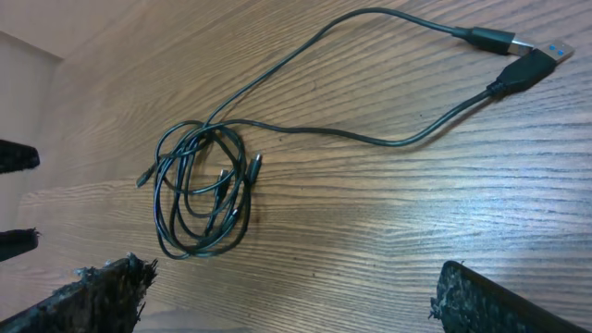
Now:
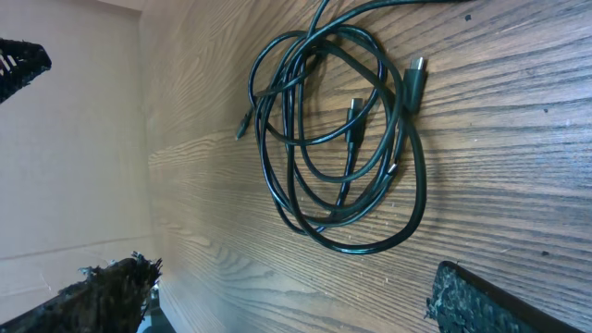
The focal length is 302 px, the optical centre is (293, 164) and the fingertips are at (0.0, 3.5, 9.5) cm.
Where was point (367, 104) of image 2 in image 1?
[229, 174]
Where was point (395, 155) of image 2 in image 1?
[237, 205]
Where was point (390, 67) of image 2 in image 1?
[243, 156]
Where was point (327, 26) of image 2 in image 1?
[215, 125]
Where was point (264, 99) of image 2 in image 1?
[165, 159]
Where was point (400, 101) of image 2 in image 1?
[246, 175]
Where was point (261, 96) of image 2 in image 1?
[164, 157]
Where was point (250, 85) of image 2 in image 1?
[157, 148]
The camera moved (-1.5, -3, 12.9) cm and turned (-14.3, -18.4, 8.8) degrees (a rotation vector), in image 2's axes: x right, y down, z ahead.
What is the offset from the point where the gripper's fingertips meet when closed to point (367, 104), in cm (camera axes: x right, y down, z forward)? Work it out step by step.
Match in image 1: (229, 174)
Lens distortion: small
Without the rotation = (229, 174) rotated by (14.3, 18.4, -8.8) degrees = (323, 100)
Shift in x = 323 - 367 = -44 px
Pixels from centre = 323 - 293 = 30 px
Depth = (focal length * move right - pixels from centre * move ahead) / shift = (302 * (-1.5) - 30 * 12.9) / (-44) = (-453 - 387) / (-44) = -840 / (-44) = 19.1 cm
Right of the camera = (x - centre x) * depth / focal length = (367 - 293) * 19.1 / 302 = 4.7 cm
Down from the camera = (y - centre y) * depth / focal length = (104 - 164) * 19.1 / 302 = -3.8 cm
Offset = (right, down, depth) - fingertips = (4.7, -3.8, 19.1) - (0.0, 3.5, 9.5) = (4.7, -7.3, 9.6) cm
Between the fingers? no
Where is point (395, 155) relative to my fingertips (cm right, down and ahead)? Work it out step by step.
Match in image 1: (237, 205)
Lens distortion: small
Without the rotation = (237, 205) rotated by (14.3, 18.4, -8.8) degrees = (336, 129)
Shift in x = 336 - 395 = -59 px
Pixels from centre = 336 - 293 = 43 px
Depth = (focal length * move right - pixels from centre * move ahead) / shift = (302 * (-1.5) - 43 * 12.9) / (-59) = (-453 - 554.7) / (-59) = -1007.7 / (-59) = 17.1 cm
Right of the camera = (x - centre x) * depth / focal length = (395 - 293) * 17.1 / 302 = 5.8 cm
Down from the camera = (y - centre y) * depth / focal length = (155 - 164) * 17.1 / 302 = -0.5 cm
Offset = (right, down, depth) - fingertips = (5.8, -0.5, 17.1) - (0.0, 3.5, 9.5) = (5.8, -4.0, 7.6) cm
Between the fingers? no
